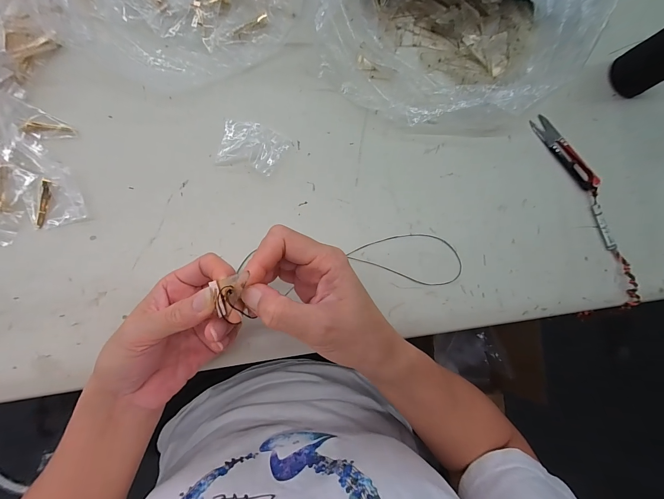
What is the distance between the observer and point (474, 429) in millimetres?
280

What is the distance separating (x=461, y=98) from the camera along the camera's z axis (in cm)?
31.8

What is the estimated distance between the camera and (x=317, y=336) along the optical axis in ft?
0.591

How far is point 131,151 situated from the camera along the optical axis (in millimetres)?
286

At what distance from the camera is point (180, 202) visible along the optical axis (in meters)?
0.287

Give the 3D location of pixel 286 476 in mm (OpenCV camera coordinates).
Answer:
(-36, 180, 233)

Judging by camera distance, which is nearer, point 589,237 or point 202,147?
point 202,147

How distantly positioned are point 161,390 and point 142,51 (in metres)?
0.316

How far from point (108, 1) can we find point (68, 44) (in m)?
0.057

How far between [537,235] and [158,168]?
1.351ft

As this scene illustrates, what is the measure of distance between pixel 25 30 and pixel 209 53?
0.160 meters

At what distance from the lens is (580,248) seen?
33.7 centimetres

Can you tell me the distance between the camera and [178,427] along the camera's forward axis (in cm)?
36.7

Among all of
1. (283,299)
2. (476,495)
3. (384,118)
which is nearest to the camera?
(283,299)

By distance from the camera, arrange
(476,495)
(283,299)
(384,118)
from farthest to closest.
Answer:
(384,118) → (476,495) → (283,299)

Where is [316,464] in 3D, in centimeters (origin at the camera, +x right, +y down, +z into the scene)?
(-1.2, 17.8, 24.3)

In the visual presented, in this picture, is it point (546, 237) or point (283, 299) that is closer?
point (283, 299)

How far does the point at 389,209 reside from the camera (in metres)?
0.313

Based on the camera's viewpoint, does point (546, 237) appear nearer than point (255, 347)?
No

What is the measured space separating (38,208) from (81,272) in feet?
0.224

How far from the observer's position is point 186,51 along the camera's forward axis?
0.298 m

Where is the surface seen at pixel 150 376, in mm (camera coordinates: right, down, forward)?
(-137, 95, 221)

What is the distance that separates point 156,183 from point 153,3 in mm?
180
